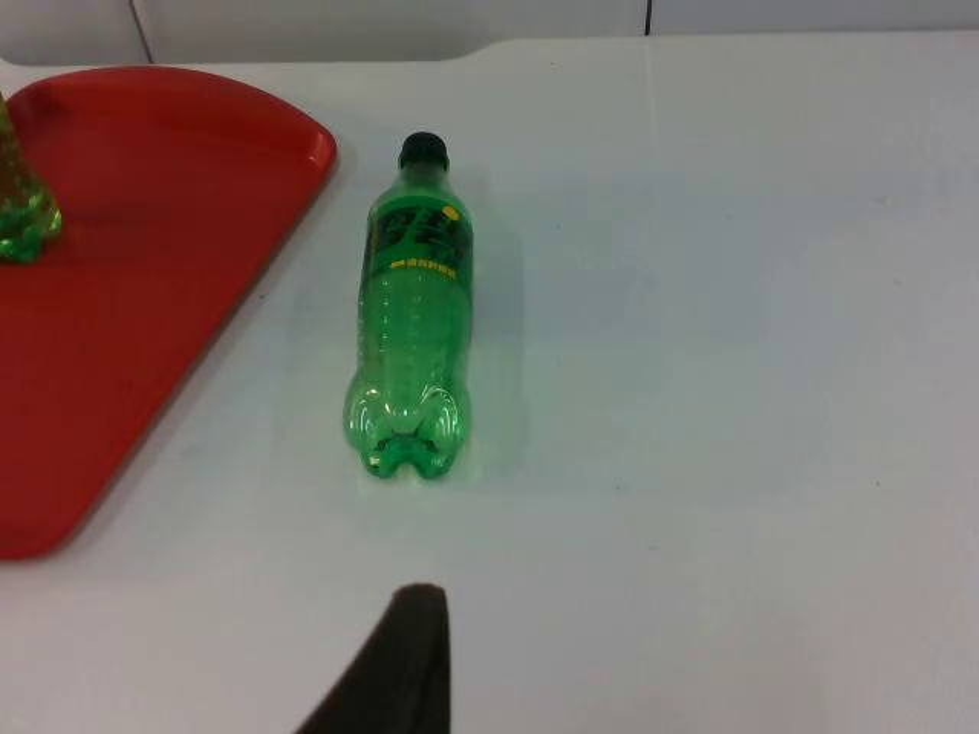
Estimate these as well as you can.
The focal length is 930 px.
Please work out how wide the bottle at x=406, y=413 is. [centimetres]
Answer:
Probably around 5.9 cm.
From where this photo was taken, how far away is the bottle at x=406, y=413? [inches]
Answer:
17.3 in.
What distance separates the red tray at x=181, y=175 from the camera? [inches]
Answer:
Depth: 24.9 in.
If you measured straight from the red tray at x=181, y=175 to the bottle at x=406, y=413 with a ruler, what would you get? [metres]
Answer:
The distance is about 0.300 m.
